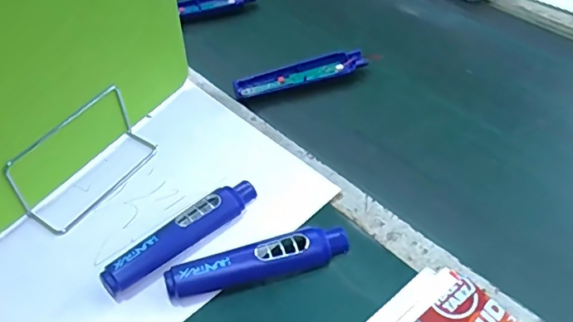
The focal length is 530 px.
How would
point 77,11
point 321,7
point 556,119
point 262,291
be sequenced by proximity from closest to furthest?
1. point 77,11
2. point 262,291
3. point 556,119
4. point 321,7

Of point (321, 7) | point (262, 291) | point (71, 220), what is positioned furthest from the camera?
point (321, 7)

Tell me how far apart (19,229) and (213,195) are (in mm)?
203

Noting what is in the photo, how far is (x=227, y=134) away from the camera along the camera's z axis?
0.58m

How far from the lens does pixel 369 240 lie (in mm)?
514

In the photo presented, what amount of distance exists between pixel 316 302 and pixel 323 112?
26.0 centimetres

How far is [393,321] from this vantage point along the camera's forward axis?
448 mm

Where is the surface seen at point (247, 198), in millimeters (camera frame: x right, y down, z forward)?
(-41, 39, 536)

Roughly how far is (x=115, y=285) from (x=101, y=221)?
0.09 metres

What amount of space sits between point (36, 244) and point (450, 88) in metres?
0.51

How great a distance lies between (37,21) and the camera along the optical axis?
0.38 meters

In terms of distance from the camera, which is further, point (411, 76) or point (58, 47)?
point (411, 76)

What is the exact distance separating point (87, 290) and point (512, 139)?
0.48 meters

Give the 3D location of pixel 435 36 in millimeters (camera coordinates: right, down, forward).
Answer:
(209, -176, 768)

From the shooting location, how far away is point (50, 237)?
510 mm

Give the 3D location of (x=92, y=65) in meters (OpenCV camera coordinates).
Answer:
(-0.190, -0.093, 0.504)

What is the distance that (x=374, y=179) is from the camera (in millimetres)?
573

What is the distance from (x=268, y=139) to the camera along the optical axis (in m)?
0.59

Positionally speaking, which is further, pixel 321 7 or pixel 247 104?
pixel 321 7

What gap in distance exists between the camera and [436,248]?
508mm

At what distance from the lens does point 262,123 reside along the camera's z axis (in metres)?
0.63

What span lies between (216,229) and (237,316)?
0.09 metres

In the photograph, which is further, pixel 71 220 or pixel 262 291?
pixel 71 220
